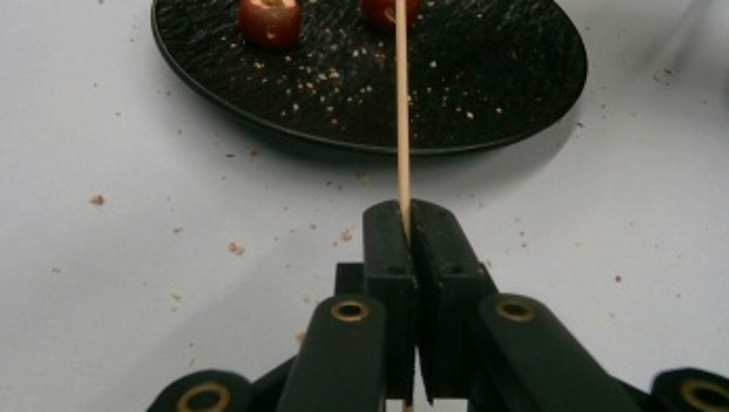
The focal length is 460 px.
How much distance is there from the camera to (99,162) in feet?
0.560

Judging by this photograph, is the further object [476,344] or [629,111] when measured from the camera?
[629,111]

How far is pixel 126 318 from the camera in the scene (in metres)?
0.133

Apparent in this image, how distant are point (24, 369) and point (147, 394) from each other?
35mm

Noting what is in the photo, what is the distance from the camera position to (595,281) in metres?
0.163

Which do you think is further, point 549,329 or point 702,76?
point 702,76

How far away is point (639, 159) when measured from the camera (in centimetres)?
21.1

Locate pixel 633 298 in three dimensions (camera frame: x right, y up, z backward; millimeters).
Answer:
(95, -33, -161)

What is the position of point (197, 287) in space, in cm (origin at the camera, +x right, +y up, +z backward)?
(-5.3, -2.6, -14.3)

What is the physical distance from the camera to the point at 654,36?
29.4cm

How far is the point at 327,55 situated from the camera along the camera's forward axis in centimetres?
21.9

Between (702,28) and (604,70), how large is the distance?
0.114 metres

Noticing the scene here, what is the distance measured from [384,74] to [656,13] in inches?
8.97

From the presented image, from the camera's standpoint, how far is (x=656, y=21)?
307mm

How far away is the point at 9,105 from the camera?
184 millimetres

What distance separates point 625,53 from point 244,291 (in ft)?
0.862

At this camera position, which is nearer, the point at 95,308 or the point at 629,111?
the point at 95,308

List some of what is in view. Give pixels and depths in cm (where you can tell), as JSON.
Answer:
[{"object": "black plate", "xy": [499, 88], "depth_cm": 21.2}, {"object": "thin wooden skewer", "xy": [401, 97]}]
